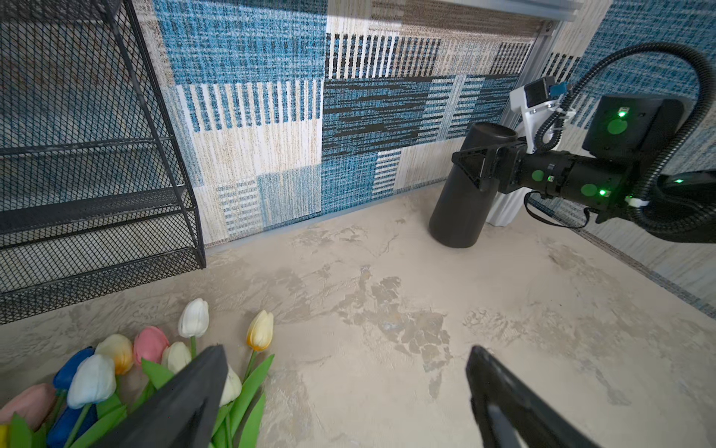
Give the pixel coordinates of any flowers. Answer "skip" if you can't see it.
column 92, row 378
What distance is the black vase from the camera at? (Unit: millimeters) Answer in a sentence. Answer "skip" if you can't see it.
The black vase sits about 475 millimeters away.
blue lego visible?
No
